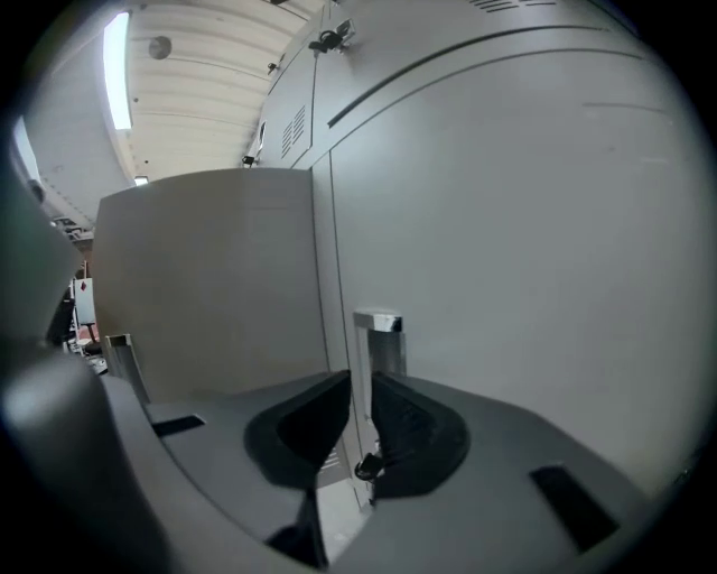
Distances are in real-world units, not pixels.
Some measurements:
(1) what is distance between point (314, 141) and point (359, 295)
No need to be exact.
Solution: ~17 centimetres
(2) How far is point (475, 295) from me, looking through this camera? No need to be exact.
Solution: ~7 centimetres
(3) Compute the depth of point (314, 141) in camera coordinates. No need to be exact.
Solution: ~14 centimetres
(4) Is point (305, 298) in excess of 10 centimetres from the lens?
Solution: Yes
